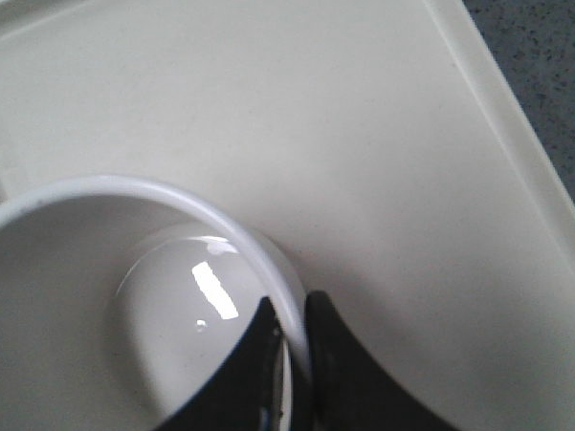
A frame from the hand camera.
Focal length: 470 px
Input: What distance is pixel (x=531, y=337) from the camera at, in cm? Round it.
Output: 19 cm
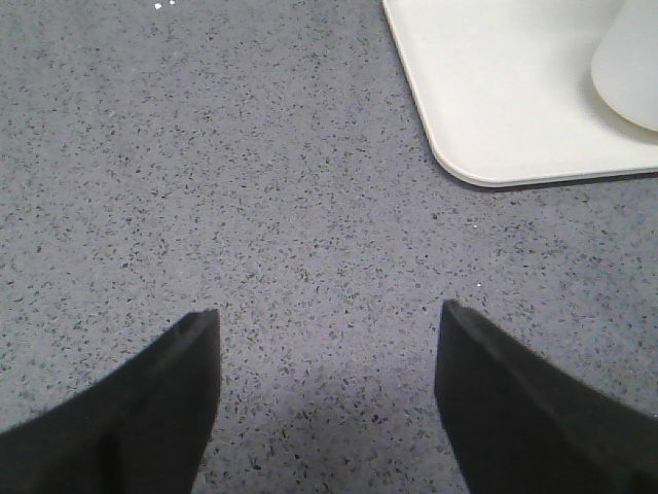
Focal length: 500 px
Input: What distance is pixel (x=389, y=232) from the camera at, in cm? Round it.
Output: 29 cm
